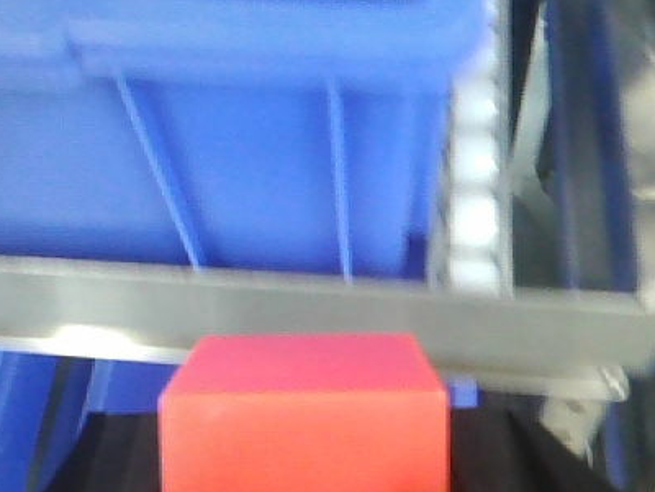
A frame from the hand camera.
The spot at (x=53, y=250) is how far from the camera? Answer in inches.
14.3 inches or so.
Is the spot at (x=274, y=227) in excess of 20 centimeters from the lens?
Yep
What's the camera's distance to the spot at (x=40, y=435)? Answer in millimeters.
The depth is 802 millimeters.
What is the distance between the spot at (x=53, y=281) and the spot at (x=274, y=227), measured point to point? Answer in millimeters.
I'd say 110 millimeters.
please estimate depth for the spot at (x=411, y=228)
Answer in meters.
Its depth is about 0.360 meters.
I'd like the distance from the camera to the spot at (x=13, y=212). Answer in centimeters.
That's 33.6 centimeters.
